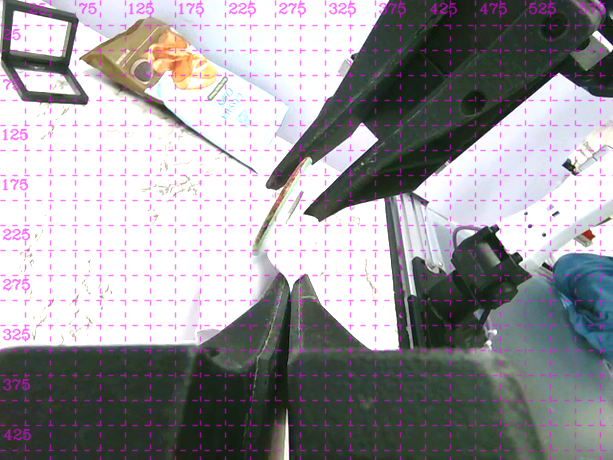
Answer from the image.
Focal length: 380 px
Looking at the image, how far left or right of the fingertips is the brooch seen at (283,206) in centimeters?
left by 0.4 cm
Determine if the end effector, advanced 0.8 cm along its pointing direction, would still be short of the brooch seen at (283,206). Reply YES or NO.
YES
